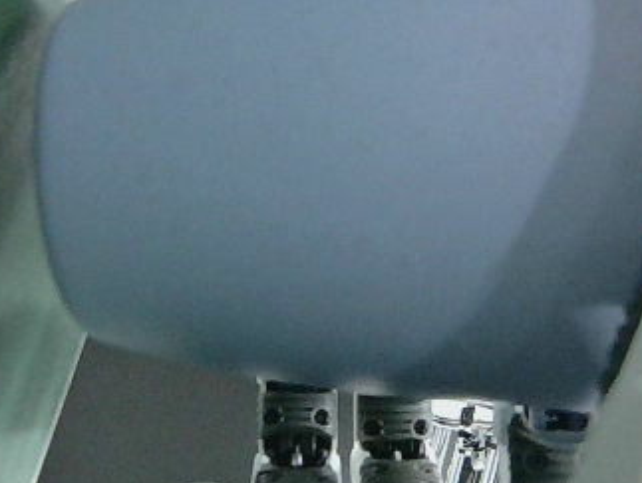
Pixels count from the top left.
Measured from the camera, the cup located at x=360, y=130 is 100 mm away.
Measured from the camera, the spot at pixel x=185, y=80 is 106 mm away.
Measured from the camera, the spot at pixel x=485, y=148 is 97 mm away.
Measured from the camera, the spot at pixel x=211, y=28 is 108 mm away.
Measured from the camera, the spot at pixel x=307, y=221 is 103 mm away.
